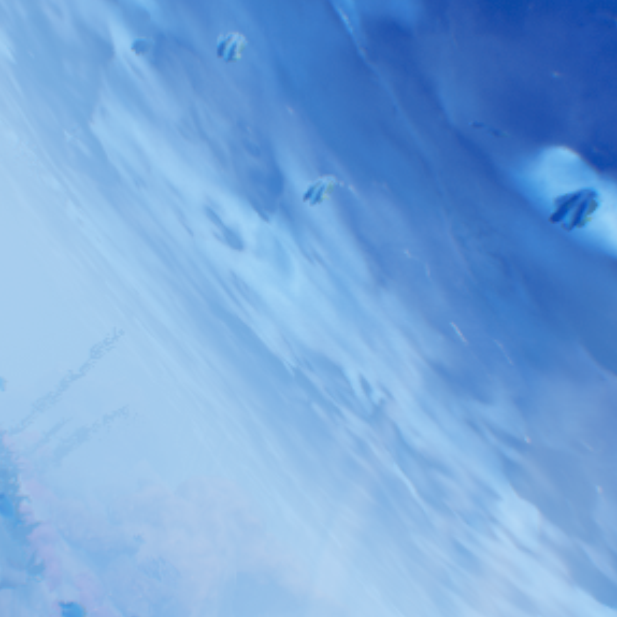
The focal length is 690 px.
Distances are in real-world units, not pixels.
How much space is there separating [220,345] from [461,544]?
13673mm

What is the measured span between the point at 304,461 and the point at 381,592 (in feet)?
52.8

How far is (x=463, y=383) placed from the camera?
1566cm

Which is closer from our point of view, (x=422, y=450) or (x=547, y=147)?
(x=547, y=147)

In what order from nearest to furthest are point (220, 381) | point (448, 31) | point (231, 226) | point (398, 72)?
point (448, 31) < point (398, 72) < point (231, 226) < point (220, 381)

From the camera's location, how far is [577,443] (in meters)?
13.8

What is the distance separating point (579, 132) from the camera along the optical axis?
8.81 meters

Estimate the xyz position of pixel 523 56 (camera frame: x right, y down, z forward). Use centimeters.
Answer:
(240, -289, 864)

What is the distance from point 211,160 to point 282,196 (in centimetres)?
278

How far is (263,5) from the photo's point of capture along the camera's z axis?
11.6m

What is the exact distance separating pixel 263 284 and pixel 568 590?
11939mm

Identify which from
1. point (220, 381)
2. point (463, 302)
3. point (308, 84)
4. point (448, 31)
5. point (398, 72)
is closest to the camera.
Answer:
point (448, 31)

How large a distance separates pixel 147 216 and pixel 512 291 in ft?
57.1

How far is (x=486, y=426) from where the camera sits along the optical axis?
16257mm

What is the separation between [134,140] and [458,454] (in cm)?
1326

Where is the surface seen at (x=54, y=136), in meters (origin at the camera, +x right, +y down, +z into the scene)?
(-11.05, -7.38, 28.75)

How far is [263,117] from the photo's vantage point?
14.1 meters

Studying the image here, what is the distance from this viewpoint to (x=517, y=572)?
21799mm

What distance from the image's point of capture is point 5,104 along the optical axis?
31938 mm

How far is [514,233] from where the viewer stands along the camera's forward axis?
10.9 meters

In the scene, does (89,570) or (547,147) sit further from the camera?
(89,570)

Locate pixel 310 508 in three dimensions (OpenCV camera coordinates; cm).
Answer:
(-12, 1323, 4508)

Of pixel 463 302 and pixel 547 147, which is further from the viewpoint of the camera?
pixel 463 302
